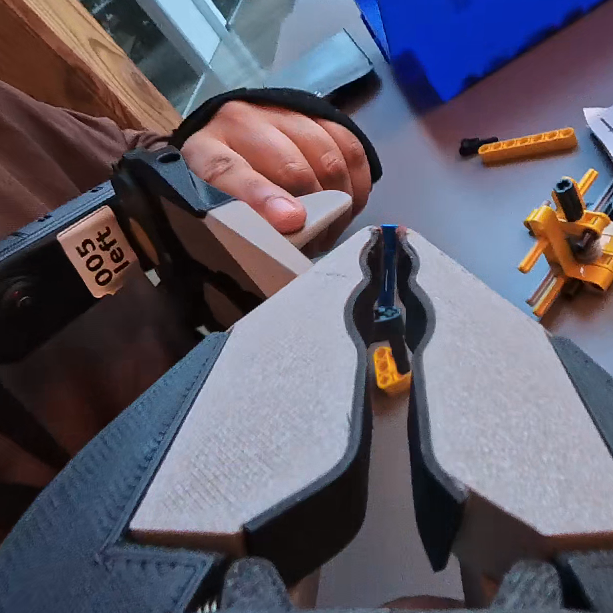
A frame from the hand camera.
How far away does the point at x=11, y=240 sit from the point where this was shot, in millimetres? Around 256 millimetres.
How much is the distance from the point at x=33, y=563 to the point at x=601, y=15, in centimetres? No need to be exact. approx 41 centimetres
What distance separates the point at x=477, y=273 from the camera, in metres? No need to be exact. The camera is 0.25 metres from the point at x=477, y=273.
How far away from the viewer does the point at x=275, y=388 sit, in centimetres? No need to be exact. The depth is 9 centimetres.
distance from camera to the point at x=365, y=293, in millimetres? The depth is 107 millimetres.
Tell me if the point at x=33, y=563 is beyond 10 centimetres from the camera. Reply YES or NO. NO.
